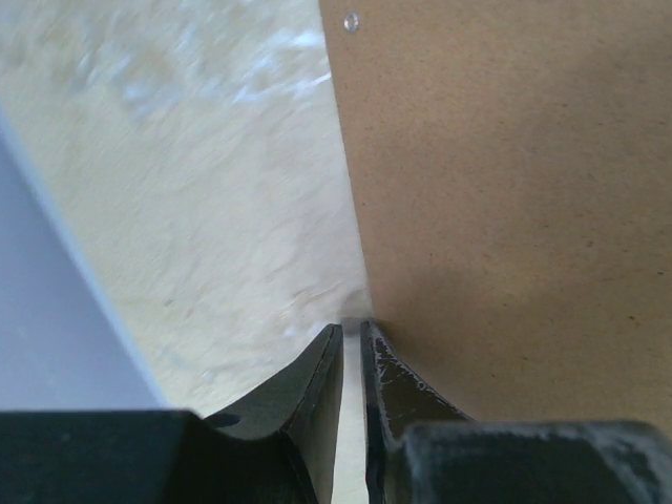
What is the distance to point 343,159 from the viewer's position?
0.420ft

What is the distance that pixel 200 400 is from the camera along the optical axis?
18.7cm

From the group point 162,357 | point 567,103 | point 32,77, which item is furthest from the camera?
point 162,357

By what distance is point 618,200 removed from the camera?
0.107 meters

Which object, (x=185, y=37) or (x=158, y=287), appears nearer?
(x=185, y=37)

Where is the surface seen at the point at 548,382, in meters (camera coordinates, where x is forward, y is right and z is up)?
(0.132, 0.065, -0.040)

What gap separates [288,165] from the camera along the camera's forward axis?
13.4 cm

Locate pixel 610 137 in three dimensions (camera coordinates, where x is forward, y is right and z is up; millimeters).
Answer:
(102, 66, 28)

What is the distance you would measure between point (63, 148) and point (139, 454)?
0.155m

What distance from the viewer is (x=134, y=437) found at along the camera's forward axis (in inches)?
1.30

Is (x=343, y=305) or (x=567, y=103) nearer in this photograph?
(x=567, y=103)

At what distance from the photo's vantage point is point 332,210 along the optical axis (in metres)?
0.135

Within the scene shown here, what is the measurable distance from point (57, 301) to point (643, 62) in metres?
0.224

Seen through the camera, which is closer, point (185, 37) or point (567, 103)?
point (567, 103)

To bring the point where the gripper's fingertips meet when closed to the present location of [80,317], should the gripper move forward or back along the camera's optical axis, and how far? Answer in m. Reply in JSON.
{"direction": "forward", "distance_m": 0.058}

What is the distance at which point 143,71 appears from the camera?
0.451 feet

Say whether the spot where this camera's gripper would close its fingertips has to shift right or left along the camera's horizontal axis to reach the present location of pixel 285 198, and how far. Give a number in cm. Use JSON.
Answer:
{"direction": "left", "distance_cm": 2.1}

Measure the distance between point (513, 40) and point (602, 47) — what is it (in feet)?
0.064

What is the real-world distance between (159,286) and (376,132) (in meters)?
0.099

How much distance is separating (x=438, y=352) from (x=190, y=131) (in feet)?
0.334

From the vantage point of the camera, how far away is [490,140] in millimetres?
112

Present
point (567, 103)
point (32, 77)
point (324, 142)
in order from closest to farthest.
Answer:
point (567, 103) < point (324, 142) < point (32, 77)

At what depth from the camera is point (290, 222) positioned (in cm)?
14.1

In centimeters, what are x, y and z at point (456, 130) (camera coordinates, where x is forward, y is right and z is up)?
(11.4, 3.1, 3.1)

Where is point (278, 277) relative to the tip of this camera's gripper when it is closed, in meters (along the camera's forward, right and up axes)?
(0.003, -0.025, 0.018)

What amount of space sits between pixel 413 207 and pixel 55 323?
17.2 cm

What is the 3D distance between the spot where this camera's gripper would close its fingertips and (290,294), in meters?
0.025
